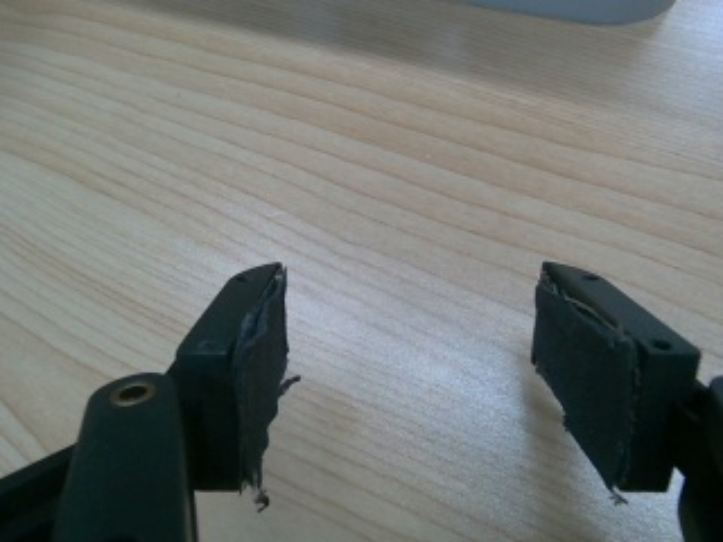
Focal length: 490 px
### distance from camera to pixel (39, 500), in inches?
2.4 in

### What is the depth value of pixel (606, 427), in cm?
7.4 cm

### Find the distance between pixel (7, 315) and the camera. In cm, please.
15.2 cm

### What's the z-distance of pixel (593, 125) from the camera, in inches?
5.8 in

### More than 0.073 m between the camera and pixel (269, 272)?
yes

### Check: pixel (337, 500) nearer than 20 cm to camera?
yes

